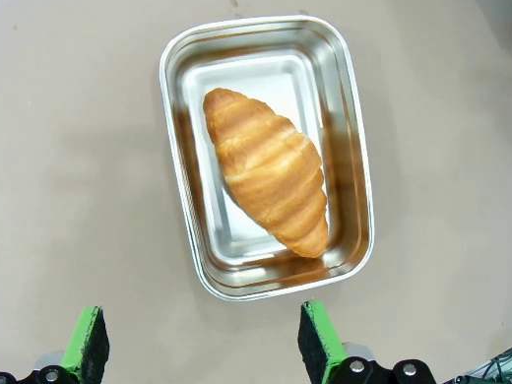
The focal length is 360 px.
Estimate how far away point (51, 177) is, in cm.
27.7
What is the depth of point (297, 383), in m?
0.328
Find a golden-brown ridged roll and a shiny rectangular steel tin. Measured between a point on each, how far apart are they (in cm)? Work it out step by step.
Golden-brown ridged roll: at (270, 162), depth: about 24.9 cm
Shiny rectangular steel tin: at (288, 63), depth: about 26.7 cm
Gap across the image: about 8.8 cm
Depth gap = 26.7 - 24.9 = 1.8 cm
Total distance = sqrt(gap across the image^2 + depth gap^2) = sqrt(8.8^2 + 1.8^2) = 9.0 cm
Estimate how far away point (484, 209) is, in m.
0.303
